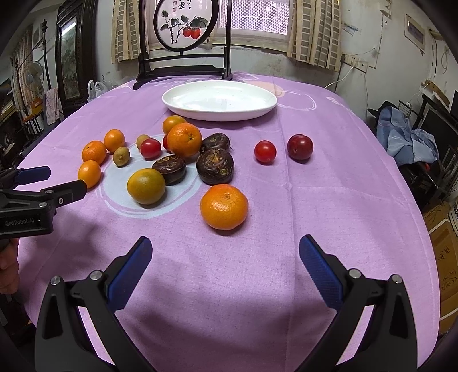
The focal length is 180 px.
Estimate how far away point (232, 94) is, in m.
0.425
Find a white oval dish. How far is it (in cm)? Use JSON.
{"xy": [210, 100], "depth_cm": 39.5}
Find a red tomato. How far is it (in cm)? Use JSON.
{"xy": [264, 150], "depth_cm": 22.4}
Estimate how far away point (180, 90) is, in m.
0.399
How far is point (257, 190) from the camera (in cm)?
19.9
